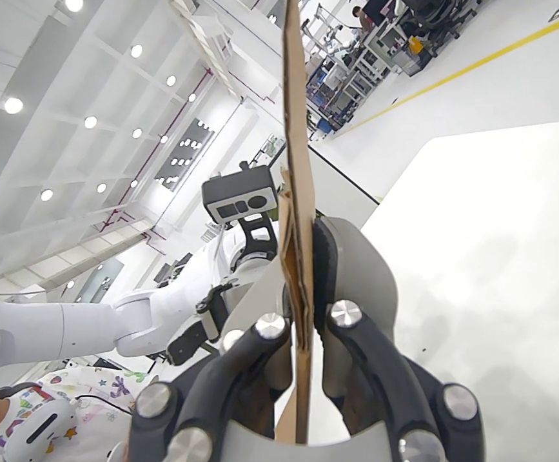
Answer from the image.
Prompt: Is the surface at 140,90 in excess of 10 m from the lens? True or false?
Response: False.

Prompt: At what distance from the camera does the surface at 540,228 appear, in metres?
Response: 0.26 m.

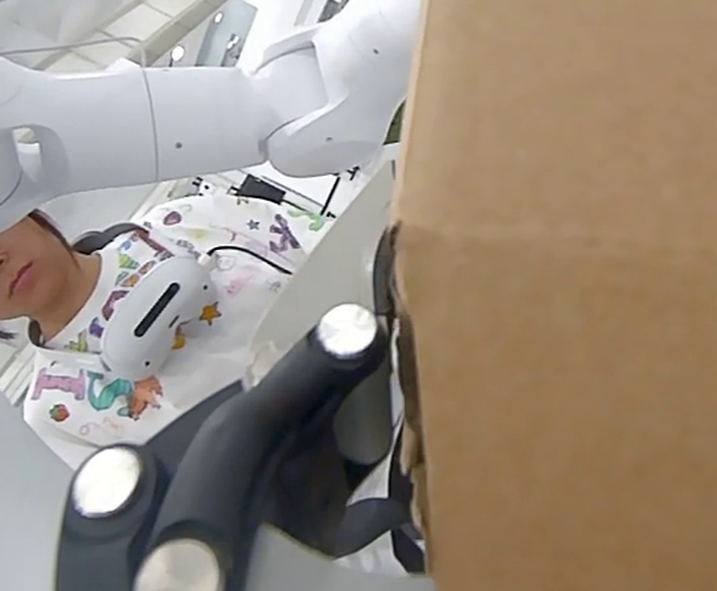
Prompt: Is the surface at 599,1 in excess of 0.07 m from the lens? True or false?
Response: True.

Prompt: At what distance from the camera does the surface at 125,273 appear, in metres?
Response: 0.88 m.

